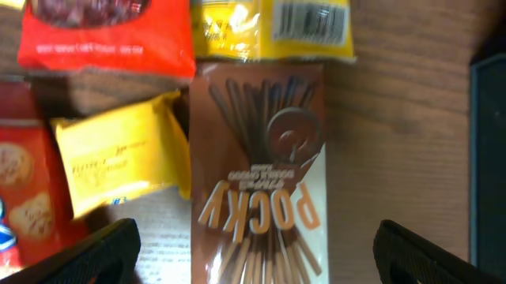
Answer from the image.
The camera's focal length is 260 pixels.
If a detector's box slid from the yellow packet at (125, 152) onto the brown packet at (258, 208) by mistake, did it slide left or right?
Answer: Right.
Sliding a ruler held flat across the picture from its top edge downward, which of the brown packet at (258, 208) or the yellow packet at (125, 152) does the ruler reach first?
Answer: The yellow packet.
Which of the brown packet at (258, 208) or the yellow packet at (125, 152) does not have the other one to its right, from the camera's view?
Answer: The brown packet.
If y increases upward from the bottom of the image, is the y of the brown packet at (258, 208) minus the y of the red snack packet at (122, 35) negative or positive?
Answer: Negative.
